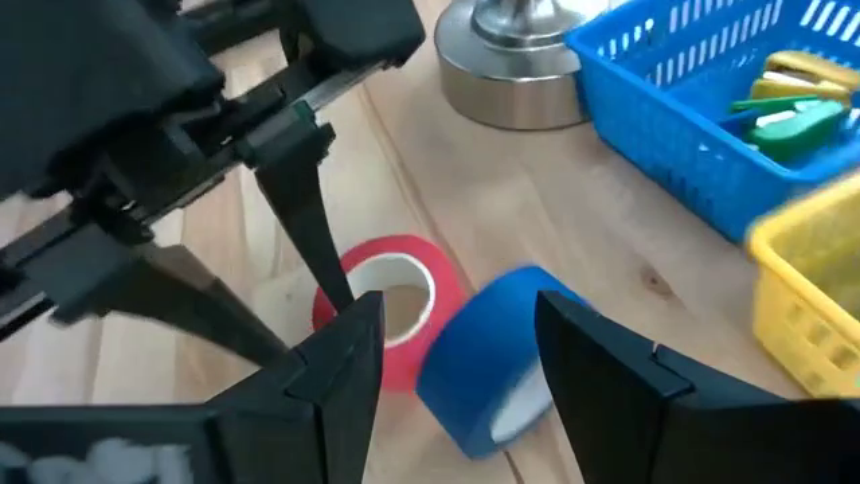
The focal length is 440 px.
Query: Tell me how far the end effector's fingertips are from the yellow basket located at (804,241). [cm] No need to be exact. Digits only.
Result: 10
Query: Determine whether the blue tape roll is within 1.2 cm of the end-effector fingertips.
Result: No
